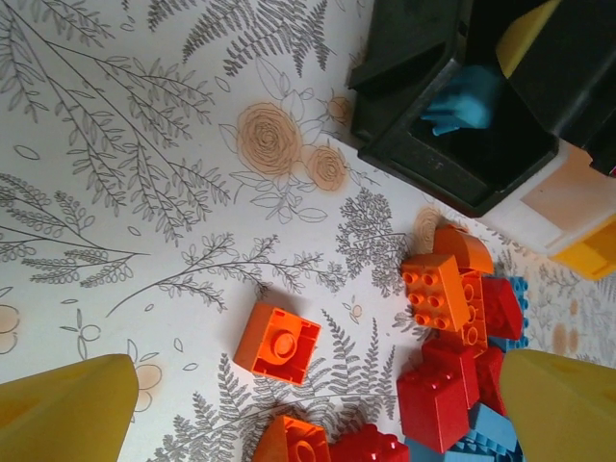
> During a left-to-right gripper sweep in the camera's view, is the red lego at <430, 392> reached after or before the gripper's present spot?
after
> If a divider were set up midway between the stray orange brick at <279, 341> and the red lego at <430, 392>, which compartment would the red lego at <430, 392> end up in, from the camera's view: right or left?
right
